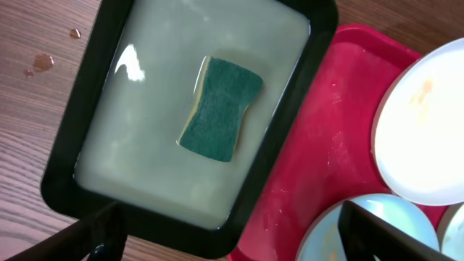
The remaining forward travel before the fingers are even with the red tray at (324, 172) is 154 mm.
The arm brings its fingertips to the sponge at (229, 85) by translating the gripper 2 mm left, 15 mm up and 141 mm forward.
The side offset from the fingertips to the red tray works out to 107 mm right.
